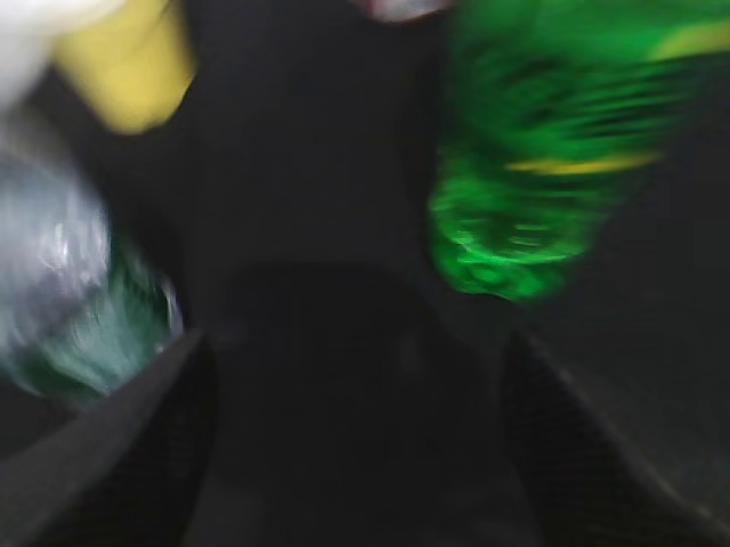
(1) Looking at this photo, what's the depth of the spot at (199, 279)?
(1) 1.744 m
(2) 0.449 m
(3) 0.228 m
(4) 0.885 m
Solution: 3
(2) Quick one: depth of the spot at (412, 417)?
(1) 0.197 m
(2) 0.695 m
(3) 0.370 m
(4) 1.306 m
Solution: 1
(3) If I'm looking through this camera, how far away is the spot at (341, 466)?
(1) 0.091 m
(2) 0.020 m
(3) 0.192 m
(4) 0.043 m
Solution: 3
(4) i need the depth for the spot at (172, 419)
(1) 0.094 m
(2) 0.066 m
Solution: 1
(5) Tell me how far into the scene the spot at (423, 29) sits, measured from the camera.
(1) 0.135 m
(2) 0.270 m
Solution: 2
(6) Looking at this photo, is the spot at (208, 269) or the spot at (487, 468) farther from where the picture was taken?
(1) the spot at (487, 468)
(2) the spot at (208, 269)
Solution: 2
